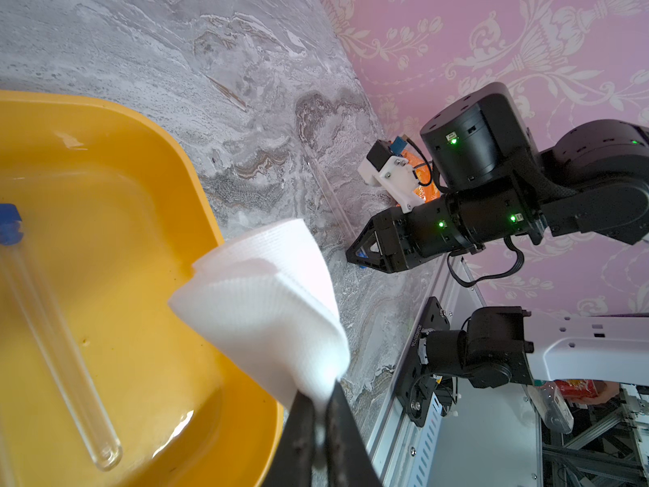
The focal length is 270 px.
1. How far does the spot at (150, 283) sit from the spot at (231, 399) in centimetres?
10.7 cm.
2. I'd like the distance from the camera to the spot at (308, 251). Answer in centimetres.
9.3 cm.
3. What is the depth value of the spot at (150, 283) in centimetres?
20.7 cm.
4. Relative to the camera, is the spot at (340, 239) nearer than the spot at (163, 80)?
No.
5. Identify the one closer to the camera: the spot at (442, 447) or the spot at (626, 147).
The spot at (626, 147).
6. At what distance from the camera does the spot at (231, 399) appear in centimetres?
21.9 cm.
